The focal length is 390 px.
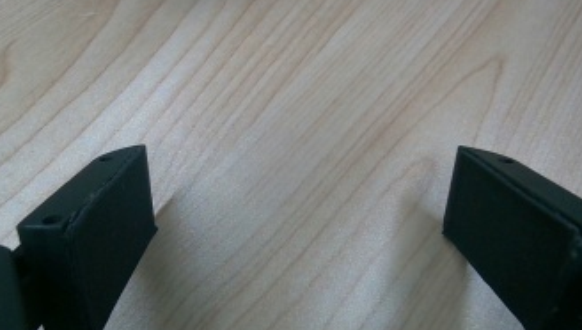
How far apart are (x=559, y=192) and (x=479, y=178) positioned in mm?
15

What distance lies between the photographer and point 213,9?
13.6 cm

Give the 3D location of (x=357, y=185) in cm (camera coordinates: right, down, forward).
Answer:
(1.8, 0.6, 10.9)

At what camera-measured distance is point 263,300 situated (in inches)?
3.71

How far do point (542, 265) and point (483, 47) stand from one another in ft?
0.294

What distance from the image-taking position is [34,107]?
0.115 meters

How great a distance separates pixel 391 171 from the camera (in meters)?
0.112

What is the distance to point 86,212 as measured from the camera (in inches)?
2.46

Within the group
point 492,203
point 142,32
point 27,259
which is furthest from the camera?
point 142,32

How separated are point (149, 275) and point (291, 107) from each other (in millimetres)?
63

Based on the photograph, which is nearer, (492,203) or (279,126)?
(492,203)

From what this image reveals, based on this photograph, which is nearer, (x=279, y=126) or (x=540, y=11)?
(x=279, y=126)

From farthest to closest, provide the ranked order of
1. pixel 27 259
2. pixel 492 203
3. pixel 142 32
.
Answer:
pixel 142 32 → pixel 492 203 → pixel 27 259

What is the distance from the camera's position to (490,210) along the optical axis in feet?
0.268

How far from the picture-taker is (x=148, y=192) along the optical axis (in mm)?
88

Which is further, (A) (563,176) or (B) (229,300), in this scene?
(A) (563,176)

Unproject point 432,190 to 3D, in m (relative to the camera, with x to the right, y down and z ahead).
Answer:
(0.039, 0.007, 0.110)

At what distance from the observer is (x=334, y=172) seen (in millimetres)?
110

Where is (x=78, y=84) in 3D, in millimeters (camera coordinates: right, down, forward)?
(-68, -26, 119)

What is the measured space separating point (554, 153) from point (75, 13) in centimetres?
16.4

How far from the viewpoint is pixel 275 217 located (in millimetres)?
104

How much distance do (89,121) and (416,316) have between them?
106 millimetres

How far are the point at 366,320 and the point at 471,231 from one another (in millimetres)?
32
